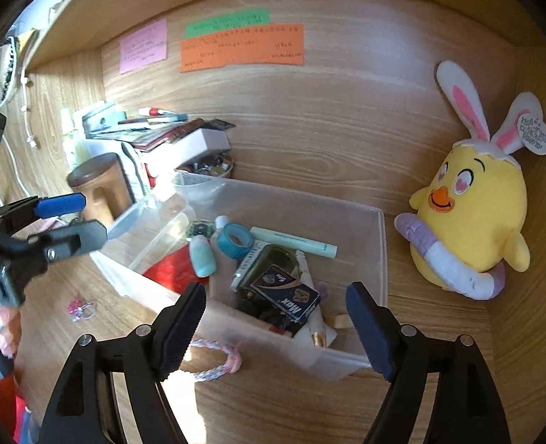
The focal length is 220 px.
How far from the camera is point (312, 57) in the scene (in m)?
0.232

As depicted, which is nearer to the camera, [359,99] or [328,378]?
[328,378]

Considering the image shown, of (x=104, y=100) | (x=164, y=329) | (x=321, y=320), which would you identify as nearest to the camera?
(x=164, y=329)

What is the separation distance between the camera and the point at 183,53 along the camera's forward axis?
0.886 feet

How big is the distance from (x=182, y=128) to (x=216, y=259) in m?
0.200

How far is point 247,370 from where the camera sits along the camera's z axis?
157 millimetres

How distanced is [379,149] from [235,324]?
0.939ft

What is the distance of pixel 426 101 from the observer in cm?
20.8

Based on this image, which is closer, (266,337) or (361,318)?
(361,318)

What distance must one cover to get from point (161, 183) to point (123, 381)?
0.743ft

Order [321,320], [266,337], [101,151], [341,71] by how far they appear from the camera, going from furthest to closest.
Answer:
1. [101,151]
2. [341,71]
3. [321,320]
4. [266,337]

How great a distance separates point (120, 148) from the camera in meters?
0.248

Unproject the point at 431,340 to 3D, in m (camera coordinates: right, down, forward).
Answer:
(0.063, 0.046, 0.062)

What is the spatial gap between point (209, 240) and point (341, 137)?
0.225 m

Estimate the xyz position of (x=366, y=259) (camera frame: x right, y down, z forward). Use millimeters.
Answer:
(103, 41, 227)

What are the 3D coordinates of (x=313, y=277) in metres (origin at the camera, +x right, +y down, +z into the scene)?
(0.045, 0.061, 0.237)

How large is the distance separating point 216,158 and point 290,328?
0.905 feet

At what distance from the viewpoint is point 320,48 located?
0.220 meters

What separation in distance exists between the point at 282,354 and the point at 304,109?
0.294 m

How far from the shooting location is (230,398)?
0.444ft

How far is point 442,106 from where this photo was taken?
0.658 ft

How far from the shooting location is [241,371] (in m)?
0.156

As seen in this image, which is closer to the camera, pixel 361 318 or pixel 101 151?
pixel 361 318
